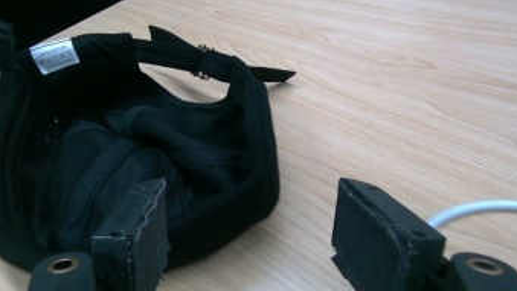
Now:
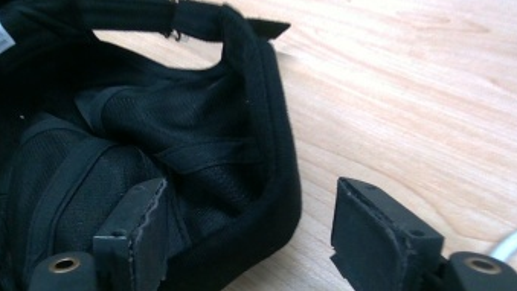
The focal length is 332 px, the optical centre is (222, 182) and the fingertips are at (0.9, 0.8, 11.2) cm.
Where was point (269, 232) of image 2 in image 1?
[250, 214]
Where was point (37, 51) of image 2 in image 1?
[93, 70]
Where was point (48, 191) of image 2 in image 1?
[84, 178]
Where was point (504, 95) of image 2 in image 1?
[441, 117]
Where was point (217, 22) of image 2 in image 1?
[227, 67]
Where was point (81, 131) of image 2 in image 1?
[112, 134]
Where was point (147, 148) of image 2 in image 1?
[165, 148]
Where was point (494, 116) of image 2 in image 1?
[432, 132]
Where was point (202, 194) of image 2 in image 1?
[205, 186]
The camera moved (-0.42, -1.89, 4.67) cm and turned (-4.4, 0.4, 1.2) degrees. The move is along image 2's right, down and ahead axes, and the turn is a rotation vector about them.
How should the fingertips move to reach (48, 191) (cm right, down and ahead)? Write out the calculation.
Match in image 1: (84, 178)
Lens distortion: small
With the camera's turn undone = (84, 178) rotated by (4.4, -0.4, -1.2) degrees = (80, 155)
Parallax in y = 155 - 191 = -36 px
Pixels from centre = 155 - 182 = -27 px
Depth = (focal length × move down - pixels from centre × move ahead) / parallax = (332 × (-1.89) - (-27) × 4.67) / (-36) = (-627.48 - (-126.09)) / (-36) = -501.39 / (-36) = 13.9 cm
Right of the camera = (x - centre x) × depth / focal length = (48 - 222) × 13.9 / 332 = -7.3 cm
Down from the camera = (y - centre y) × depth / focal length = (191 - 182) × 13.9 / 332 = 0.4 cm
Offset = (right, down, depth) - fingertips = (-7.3, 0.4, 13.9) - (0.9, 0.8, 11.2) = (-8.2, -0.4, 2.7) cm
Is that point where the fingertips would close? no
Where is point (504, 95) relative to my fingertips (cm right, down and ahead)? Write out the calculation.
Match in image 1: (441, 117)
Lens distortion: small
With the camera's turn undone = (441, 117) rotated by (4.4, -0.4, -1.2) degrees = (440, 86)
Parallax in x = 440 - 504 = -64 px
Pixels from centre = 440 - 222 = 218 px
Depth = (focal length × move right - pixels from centre × move ahead) / parallax = (332 × (-0.42) - 218 × 4.67) / (-64) = (-139.44 - 1018.06) / (-64) = -1157.5 / (-64) = 18.1 cm
Right of the camera = (x - centre x) × depth / focal length = (504 - 222) × 18.1 / 332 = 15.4 cm
Down from the camera = (y - centre y) × depth / focal length = (95 - 182) × 18.1 / 332 = -4.7 cm
Offset = (right, down, depth) - fingertips = (15.4, -4.7, 18.1) - (0.9, 0.8, 11.2) = (14.5, -5.5, 6.9) cm
Is that point where the fingertips would close? no
